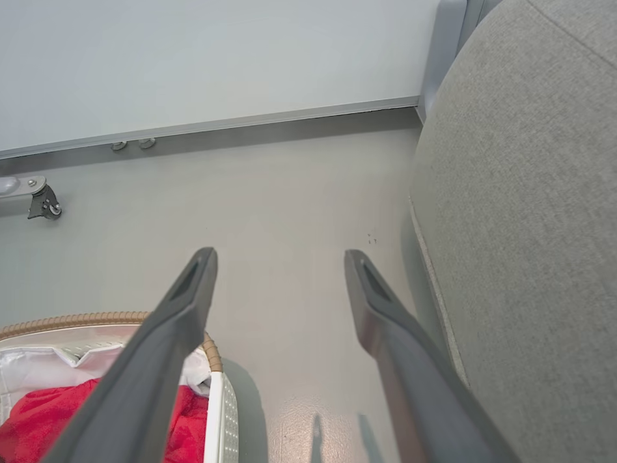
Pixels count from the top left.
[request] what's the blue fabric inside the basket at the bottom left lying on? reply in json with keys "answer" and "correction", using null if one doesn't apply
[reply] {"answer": null, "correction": "the bright fabric in the basket is red, not blue"}
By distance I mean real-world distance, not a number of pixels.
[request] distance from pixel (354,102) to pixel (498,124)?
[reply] 40 centimeters.
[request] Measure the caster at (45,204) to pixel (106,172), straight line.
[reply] 14 centimeters.
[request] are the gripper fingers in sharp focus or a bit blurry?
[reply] a bit blurry
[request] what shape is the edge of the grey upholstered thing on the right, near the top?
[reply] it's rounded, curving outward as it comes down.
